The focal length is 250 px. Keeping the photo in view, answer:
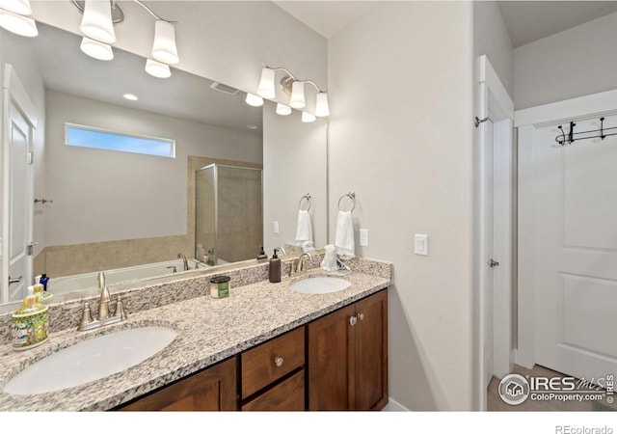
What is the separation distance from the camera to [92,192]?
3.62 ft

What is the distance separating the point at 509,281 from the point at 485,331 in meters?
0.79

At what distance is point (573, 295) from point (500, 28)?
79.2 inches

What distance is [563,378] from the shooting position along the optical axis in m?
1.95

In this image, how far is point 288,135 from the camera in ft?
6.16

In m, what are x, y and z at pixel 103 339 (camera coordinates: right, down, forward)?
(-0.76, 0.45, 0.95)

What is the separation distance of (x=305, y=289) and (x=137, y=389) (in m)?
1.08

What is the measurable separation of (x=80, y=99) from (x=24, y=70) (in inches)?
6.7

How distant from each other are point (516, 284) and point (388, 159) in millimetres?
1645

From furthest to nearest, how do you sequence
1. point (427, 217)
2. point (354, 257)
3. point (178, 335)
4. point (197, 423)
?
point (354, 257) → point (427, 217) → point (178, 335) → point (197, 423)

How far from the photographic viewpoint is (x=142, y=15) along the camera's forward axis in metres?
1.18

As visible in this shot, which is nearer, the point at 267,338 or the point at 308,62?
the point at 267,338

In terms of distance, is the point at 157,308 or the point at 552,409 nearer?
the point at 157,308

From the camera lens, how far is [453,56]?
135cm

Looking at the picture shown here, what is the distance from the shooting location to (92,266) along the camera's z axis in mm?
1102

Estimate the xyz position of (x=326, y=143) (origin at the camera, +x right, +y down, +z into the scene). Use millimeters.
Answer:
(141, -584, 2010)

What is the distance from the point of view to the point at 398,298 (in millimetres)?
1601

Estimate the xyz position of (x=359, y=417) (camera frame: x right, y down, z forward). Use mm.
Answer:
(163, 644, 817)

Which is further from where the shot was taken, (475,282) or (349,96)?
(349,96)

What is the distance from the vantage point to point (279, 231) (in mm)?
1803

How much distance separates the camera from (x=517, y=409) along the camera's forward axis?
1717mm

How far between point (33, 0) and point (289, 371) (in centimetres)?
177

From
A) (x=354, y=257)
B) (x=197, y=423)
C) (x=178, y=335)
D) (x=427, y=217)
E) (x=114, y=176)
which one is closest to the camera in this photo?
(x=197, y=423)
